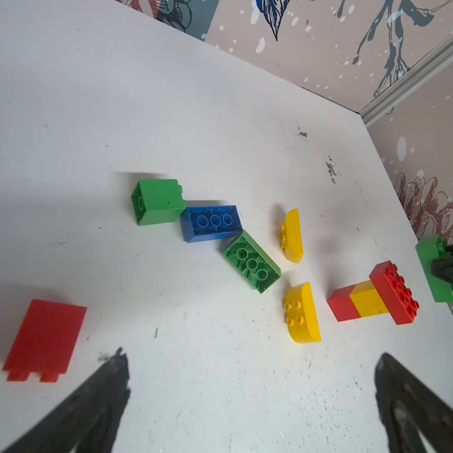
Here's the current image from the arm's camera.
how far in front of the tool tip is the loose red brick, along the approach ~0.047 m
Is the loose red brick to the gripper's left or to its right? Left
